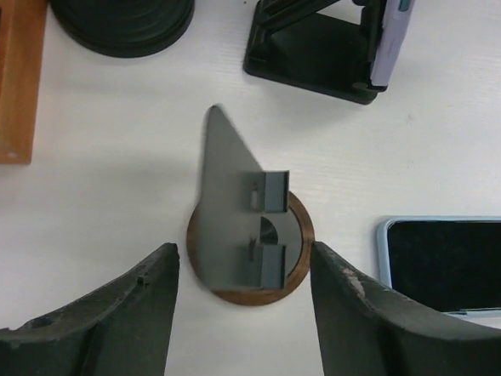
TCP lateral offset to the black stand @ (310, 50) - right 5cm
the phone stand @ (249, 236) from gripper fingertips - 3cm
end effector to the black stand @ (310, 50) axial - 21cm
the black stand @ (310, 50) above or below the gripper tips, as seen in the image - above
